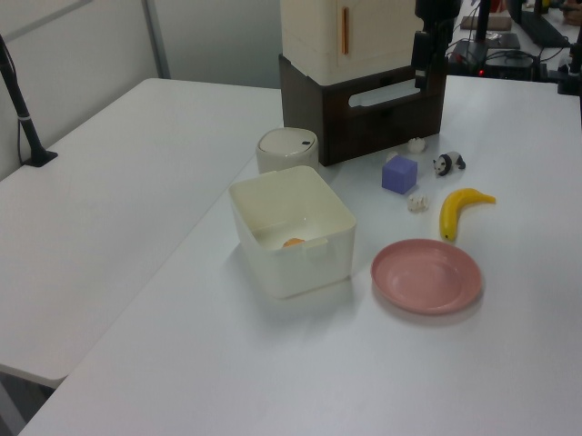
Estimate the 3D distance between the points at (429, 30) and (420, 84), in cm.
9.0
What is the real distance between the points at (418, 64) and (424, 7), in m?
0.09
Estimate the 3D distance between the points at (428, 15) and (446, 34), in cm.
6.7
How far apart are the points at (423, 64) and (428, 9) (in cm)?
8.7
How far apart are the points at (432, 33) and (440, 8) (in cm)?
4.0
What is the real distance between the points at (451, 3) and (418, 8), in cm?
5.4
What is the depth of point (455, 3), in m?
0.91
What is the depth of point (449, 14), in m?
0.92
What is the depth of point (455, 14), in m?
0.92
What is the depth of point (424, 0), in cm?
91.5
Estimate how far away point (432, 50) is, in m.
0.95
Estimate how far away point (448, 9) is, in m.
0.91
